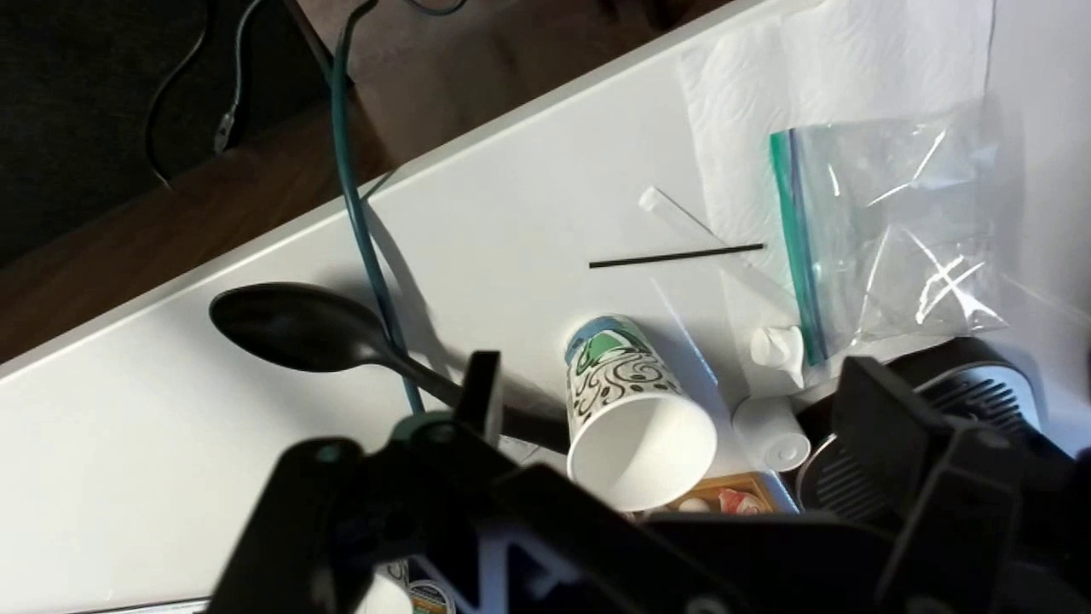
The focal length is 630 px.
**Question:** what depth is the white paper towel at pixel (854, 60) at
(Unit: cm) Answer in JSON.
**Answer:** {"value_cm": 37.5}

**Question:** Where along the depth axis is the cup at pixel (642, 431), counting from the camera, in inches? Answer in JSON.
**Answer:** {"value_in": 16.4}

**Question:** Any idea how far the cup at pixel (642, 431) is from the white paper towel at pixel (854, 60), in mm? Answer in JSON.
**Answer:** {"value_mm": 263}

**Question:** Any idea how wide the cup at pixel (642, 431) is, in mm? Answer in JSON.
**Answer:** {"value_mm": 80}

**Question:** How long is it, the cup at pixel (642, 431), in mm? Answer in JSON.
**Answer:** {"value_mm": 115}

